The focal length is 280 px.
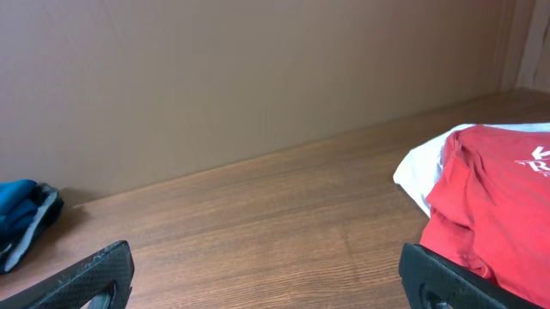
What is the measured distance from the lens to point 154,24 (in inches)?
19.66

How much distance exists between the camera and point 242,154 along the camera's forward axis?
639 mm

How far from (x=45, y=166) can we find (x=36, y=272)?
258 millimetres

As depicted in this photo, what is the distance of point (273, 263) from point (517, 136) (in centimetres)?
42.8

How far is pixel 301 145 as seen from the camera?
633 mm

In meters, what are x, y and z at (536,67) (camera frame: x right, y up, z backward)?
(0.532, 0.174, -0.556)

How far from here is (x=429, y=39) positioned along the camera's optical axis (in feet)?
1.782

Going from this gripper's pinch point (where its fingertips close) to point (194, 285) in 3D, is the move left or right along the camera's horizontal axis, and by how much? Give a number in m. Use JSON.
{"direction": "left", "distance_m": 0.097}

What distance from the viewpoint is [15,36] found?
0.494m

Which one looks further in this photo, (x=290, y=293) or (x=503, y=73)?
(x=503, y=73)

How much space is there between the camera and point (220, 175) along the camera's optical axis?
0.609 meters

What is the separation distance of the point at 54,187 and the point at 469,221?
80.0cm

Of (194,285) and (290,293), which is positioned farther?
(194,285)

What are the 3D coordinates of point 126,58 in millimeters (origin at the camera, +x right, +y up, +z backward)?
(-276, 180, -524)

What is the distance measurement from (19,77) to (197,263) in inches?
19.81

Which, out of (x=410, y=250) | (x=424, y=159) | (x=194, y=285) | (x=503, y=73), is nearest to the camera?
(x=410, y=250)

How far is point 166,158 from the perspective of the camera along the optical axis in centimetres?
63.1

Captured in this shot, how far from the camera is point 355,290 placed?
284 mm

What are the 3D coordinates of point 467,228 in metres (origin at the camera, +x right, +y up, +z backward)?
(0.210, -0.081, -0.297)

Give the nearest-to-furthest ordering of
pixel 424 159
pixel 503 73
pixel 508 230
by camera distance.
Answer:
pixel 508 230
pixel 424 159
pixel 503 73

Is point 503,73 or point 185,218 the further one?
point 503,73

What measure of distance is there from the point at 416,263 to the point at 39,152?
759 millimetres

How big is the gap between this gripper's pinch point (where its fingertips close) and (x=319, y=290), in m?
0.235

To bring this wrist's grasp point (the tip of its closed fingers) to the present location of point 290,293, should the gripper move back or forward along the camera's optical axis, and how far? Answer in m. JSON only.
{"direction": "forward", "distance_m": 0.206}

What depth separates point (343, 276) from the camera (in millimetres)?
302

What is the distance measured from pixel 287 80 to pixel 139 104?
12.04 inches

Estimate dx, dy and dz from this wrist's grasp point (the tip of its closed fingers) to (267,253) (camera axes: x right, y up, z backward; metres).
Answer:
(-0.006, -0.095, -0.268)
